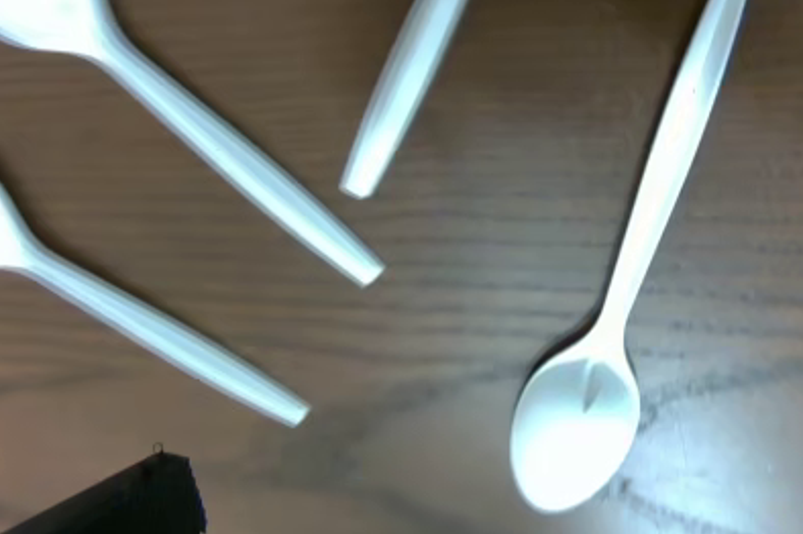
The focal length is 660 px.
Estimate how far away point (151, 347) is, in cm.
22.1
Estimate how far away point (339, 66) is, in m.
0.19
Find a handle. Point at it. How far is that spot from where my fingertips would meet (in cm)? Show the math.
Where the fingertips would meet: at (492, 492), depth: about 9.5 cm
Handle: at (141, 325), depth: about 21.7 cm
Ahead = object depth - fingertip depth = 21.7 - 9.5 = 12.2 cm
Right of the fingertips: about -11.7 cm
Down from the fingertips: about -1.1 cm
Distance = sqrt(ahead^2 + right^2 + down^2) = sqrt(12.2^2 + (-11.7)^2 + (-1.1)^2) = 16.9 cm
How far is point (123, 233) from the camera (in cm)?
21.1
